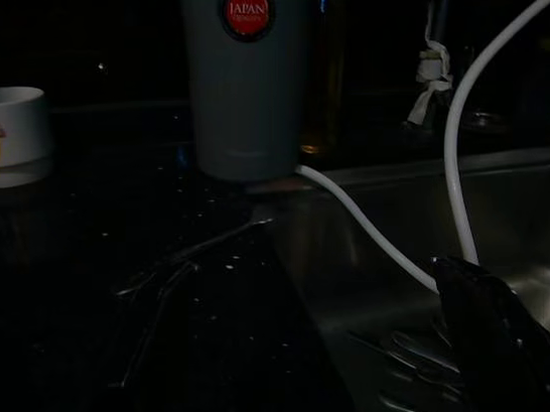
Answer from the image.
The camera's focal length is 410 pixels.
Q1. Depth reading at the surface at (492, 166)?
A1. ~19.9 inches.

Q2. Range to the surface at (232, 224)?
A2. ~13.2 inches.

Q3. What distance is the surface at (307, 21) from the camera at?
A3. ~14.1 inches.

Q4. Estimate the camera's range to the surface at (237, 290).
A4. ~10.4 inches.

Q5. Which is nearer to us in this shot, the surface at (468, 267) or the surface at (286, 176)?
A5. The surface at (468, 267).

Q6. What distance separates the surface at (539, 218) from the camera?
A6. ~21.1 inches.

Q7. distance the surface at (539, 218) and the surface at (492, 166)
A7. ~4.3 inches.

